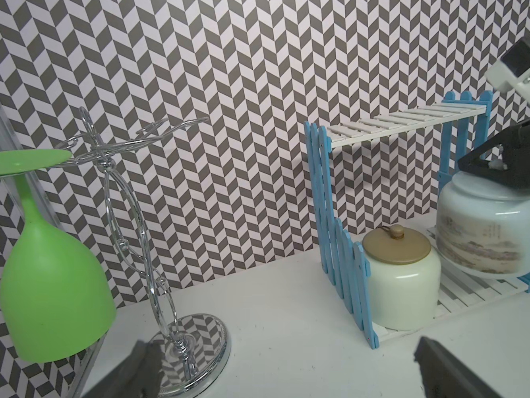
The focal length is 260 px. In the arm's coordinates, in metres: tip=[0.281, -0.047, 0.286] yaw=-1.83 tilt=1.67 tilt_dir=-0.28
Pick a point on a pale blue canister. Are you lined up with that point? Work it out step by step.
Pale blue canister: at (499, 221)
Going straight down, the gripper lands: below the picture
Offset right in the picture: about 0.255 m
Offset up in the picture: about 0.218 m
Picture right, in the arm's axes = (cos(yaw), sin(yaw)) = (cos(-1.83), sin(-1.83)) = (-0.256, -0.967)
Picture up, in the arm's axes = (-sin(yaw), cos(yaw)) = (0.967, -0.256)
Move = offset right * picture right + offset up * picture up = 0.255 * (-0.256, -0.967) + 0.218 * (0.967, -0.256) = (0.146, -0.302) m
Goal = tip + move = (0.281, -0.047) + (0.146, -0.302) = (0.427, -0.349) m
Distance to move = sqrt(0.146^2 + (-0.302)^2) = 0.335 m
Lined up (within 0.02 m)? 0.335 >= 0.02, so no
